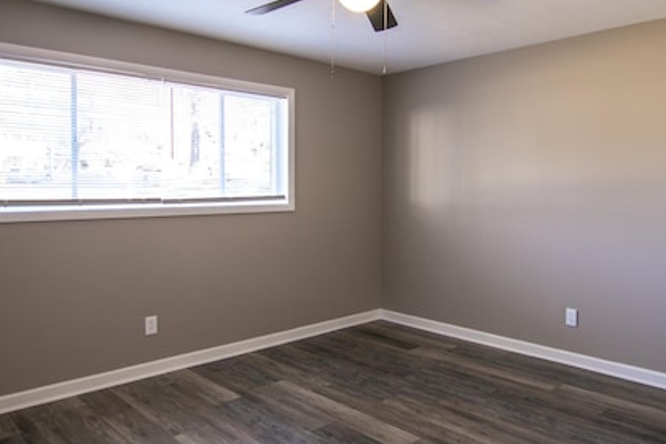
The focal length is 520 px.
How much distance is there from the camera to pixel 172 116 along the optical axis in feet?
12.7

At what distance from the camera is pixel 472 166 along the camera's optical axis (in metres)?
4.38

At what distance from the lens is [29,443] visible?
9.24ft

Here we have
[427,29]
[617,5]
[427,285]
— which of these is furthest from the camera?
[427,285]

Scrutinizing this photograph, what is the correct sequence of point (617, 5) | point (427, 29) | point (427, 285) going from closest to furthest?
point (617, 5)
point (427, 29)
point (427, 285)

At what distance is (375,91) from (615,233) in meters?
2.58

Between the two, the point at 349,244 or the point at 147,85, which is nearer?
the point at 147,85

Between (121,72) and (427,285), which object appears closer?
(121,72)

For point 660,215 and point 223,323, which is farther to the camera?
point 223,323

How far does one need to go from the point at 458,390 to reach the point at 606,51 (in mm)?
2535

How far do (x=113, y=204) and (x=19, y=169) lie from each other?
0.56m

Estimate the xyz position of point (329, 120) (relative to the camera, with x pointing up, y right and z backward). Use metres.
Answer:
(0.91, -0.02, -4.74)

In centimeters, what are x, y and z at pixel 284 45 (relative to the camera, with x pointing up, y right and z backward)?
(136, -36, -410)

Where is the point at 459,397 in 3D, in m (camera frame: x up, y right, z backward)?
(-1.12, 0.81, -3.27)

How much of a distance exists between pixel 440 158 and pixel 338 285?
4.92ft

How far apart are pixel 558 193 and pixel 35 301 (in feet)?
11.7

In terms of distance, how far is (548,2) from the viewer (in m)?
2.98

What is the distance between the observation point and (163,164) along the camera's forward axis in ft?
12.6

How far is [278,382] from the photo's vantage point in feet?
11.7

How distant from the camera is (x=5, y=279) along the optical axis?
10.5 ft

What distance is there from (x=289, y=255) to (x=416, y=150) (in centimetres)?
153

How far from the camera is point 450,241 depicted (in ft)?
15.1

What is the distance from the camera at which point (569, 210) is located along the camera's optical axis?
376 cm
